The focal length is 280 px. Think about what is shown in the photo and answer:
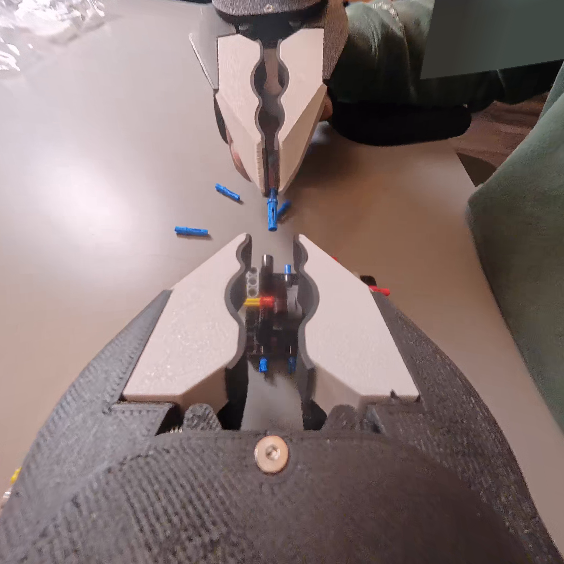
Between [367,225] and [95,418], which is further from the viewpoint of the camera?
[367,225]

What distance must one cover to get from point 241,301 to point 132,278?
113 mm

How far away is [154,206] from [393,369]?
0.211 meters

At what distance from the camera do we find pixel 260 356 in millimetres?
164

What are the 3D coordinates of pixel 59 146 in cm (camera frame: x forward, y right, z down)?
(23.6, -20.0, -12.3)

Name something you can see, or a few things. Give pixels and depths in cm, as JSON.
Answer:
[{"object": "blue pin", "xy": [272, 214], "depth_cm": 15.4}, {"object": "desk", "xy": [67, 146], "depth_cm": 23.8}]

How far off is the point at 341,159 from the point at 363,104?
0.224 feet

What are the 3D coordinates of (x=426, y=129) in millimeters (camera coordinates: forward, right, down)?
(305, 161, -171)

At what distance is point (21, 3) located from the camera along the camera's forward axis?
0.315 metres

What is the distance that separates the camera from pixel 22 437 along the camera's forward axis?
0.136 metres

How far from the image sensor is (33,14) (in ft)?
1.046

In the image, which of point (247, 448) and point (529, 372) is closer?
point (247, 448)

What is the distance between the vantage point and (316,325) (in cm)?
8.3

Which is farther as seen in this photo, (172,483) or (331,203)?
(331,203)

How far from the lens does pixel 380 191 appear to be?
262 millimetres

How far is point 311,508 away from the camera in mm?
47

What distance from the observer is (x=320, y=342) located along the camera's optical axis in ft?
0.257

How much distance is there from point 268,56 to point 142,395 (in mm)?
207
